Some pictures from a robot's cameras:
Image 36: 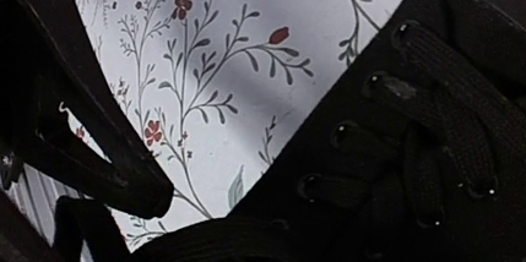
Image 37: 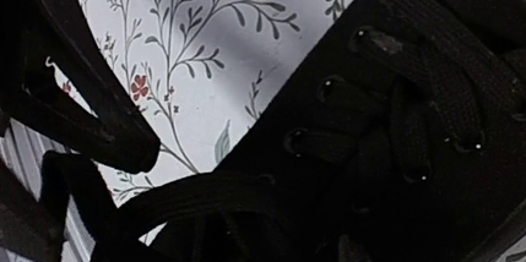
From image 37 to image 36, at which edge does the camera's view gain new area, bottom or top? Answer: top
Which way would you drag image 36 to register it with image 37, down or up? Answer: up
